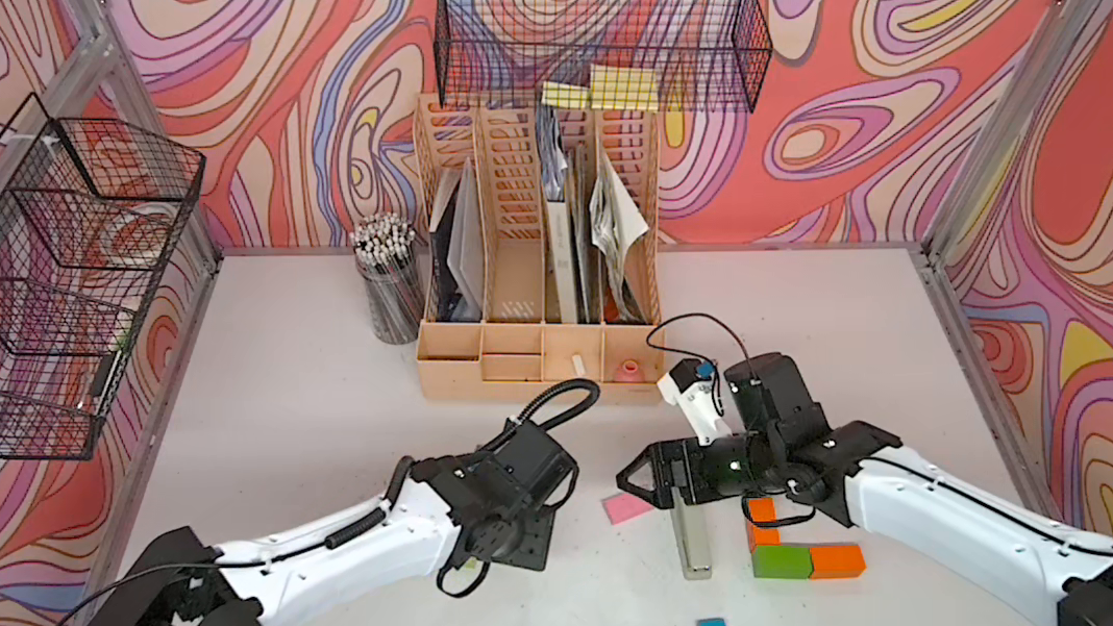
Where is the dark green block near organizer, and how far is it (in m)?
(780, 561), 0.913 m
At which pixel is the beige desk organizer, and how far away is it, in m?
(546, 221), 0.880 m
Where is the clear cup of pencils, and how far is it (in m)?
(390, 255), 0.977 m
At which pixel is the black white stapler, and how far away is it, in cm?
(693, 528), 89.8 cm
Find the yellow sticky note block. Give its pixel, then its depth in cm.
(609, 91), 84.4 cm
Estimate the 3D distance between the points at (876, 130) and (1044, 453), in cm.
50.1
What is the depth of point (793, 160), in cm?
115.3
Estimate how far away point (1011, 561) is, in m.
0.49
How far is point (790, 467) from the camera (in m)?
0.65
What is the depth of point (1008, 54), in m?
1.02
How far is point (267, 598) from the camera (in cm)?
45.1
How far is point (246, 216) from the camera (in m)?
1.22
